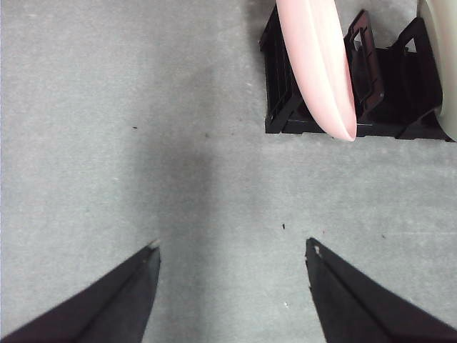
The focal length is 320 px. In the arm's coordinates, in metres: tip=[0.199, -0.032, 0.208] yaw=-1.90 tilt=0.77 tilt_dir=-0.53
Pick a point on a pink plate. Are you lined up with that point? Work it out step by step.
Pink plate: pixel (310, 21)
Where the gripper would land if it went straight down: (197, 282)
Gap right in the image ≈ 0.059 m
Gap up in the image ≈ 0.162 m
Image right, in the arm's axes = (cos(yaw), sin(yaw)) = (cos(-1.90), sin(-1.90)) = (-0.323, -0.946)
Image up, in the arm's axes = (-sin(yaw), cos(yaw)) = (0.946, -0.323)
Move = gap right · image right + gap up · image up = 0.059 · (-0.323, -0.946) + 0.162 · (0.946, -0.323) = (0.134, -0.108) m
Target = tip + move = (0.199, -0.032) + (0.134, -0.108) = (0.333, -0.140) m
Distance to move = √(0.134² + (-0.108)²) = 0.172 m
Lined up (within 0.02 m)? 0.172 ≥ 0.02, so no
